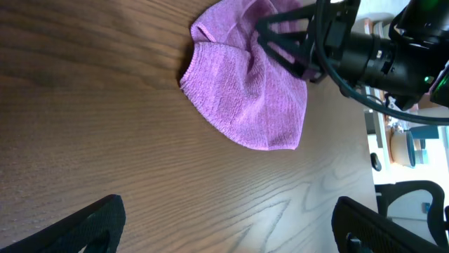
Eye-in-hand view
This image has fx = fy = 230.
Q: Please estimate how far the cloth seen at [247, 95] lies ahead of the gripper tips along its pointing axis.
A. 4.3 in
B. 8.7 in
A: B
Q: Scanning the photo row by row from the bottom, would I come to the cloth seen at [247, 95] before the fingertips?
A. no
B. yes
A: A
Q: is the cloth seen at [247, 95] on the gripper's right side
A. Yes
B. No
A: A
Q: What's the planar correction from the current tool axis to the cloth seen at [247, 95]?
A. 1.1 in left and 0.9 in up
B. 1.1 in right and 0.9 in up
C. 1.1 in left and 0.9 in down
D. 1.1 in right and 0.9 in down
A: D
